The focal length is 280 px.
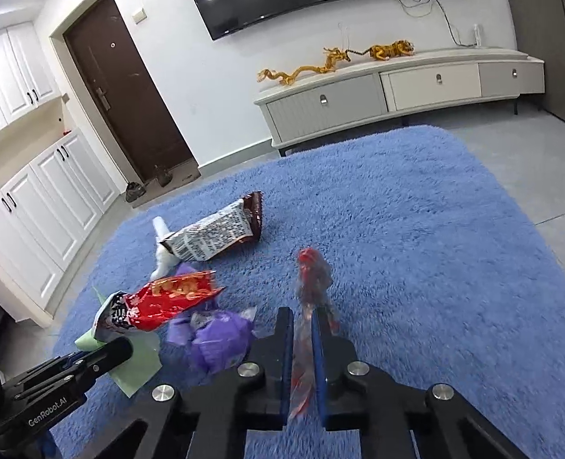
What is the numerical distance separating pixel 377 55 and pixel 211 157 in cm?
122.0

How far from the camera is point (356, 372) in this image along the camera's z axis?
0.237 feet

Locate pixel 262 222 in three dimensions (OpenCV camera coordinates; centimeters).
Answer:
(-1.9, -0.7, 25.8)

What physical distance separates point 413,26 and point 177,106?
152.1 cm

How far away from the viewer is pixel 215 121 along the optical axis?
161.4cm

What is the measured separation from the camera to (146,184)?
2.453 metres

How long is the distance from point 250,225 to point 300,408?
162 mm

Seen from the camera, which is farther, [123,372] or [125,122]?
[125,122]

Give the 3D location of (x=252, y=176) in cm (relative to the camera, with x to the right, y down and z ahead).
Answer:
(-4.1, -7.4, 37.5)

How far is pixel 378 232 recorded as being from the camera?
0.211 m

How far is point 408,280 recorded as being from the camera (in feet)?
0.549

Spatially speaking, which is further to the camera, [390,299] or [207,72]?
[207,72]

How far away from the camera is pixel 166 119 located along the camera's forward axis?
84.81 inches

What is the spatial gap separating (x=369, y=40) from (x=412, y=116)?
545 millimetres

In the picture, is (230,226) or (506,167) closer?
(230,226)

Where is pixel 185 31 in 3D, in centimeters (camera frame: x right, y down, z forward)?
(-58.7, -116.2, 123.3)

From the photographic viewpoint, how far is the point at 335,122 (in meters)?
1.326

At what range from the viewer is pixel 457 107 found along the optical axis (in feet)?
4.568

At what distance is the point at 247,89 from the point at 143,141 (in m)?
1.377

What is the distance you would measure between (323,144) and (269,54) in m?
0.626

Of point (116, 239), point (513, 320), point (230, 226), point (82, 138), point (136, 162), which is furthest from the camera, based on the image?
point (136, 162)

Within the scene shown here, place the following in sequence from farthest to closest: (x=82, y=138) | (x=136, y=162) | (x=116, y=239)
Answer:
(x=136, y=162) → (x=82, y=138) → (x=116, y=239)

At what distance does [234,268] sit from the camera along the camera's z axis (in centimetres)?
24.6
